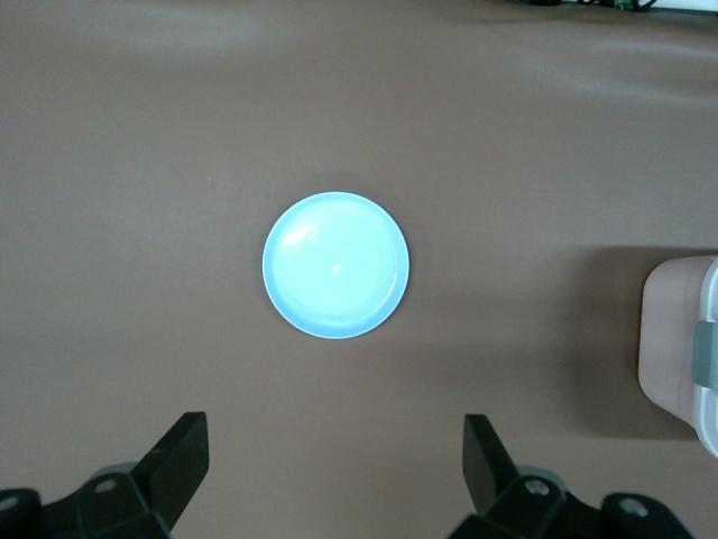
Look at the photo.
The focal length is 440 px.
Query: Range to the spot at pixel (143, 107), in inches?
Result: Approximately 22.0 in.
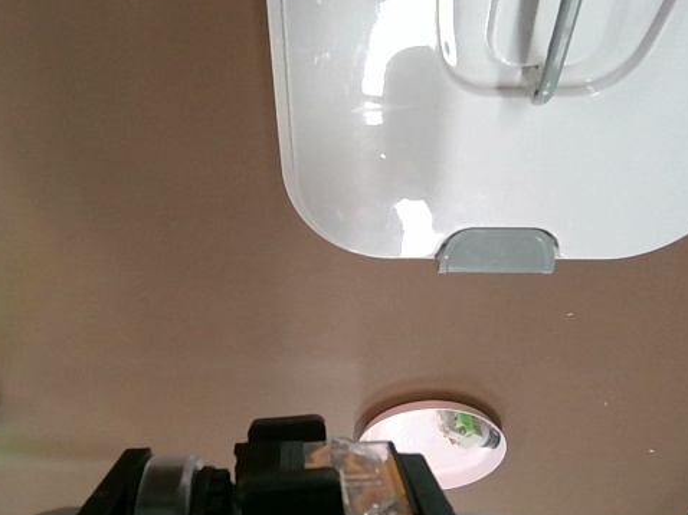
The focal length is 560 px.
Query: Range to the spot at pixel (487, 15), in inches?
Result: Approximately 9.7 in.
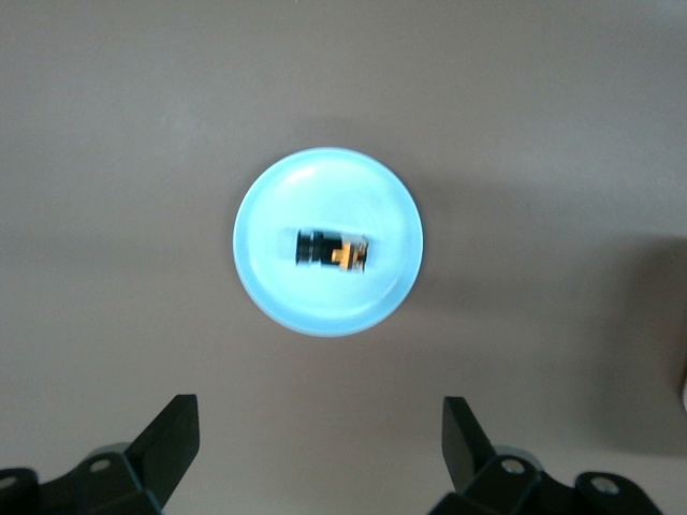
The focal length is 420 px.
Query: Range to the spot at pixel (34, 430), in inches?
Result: Approximately 18.5 in.
